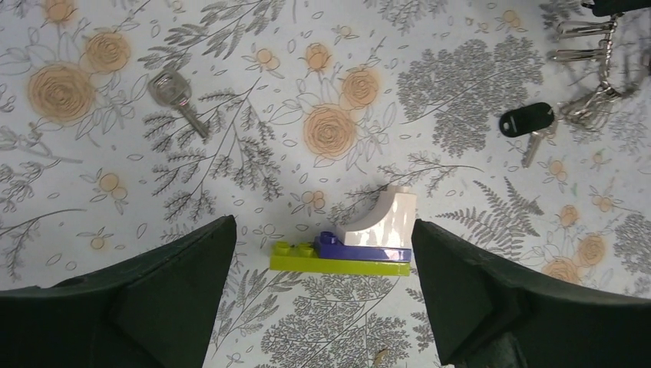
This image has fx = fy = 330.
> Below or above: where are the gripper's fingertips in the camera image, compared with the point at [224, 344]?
Above
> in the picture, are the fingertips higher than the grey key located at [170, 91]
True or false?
False
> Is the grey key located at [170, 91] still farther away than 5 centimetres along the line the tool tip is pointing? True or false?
True
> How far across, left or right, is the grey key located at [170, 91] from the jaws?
Left by 10.7 centimetres
